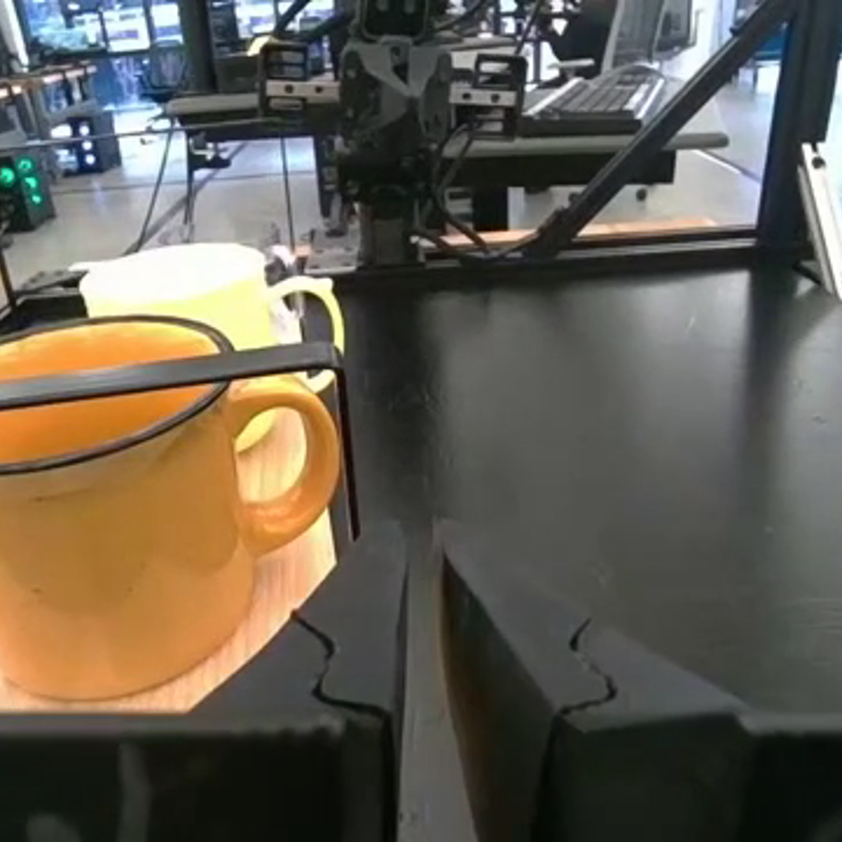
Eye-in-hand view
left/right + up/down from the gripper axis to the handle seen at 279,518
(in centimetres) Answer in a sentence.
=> The alignment correction needed for the handle seen at 279,518 in gripper coordinates is 3.7 centimetres left and 7.4 centimetres down.
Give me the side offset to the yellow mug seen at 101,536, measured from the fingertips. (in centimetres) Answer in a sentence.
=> Relative to the jaws, the side-to-side position of the yellow mug seen at 101,536 is 8.3 centimetres left.
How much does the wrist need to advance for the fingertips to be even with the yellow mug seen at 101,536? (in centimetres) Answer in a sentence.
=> The forward offset of the yellow mug seen at 101,536 from the gripper's fingertips along the gripper's axis is 9.9 centimetres.
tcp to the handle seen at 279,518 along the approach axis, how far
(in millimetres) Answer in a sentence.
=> For the fingertips to be even with the handle seen at 279,518, the arm must advance 160 millimetres.
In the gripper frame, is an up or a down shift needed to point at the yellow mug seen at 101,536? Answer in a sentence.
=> In the gripper frame, the vertical direction toward the yellow mug seen at 101,536 is down.
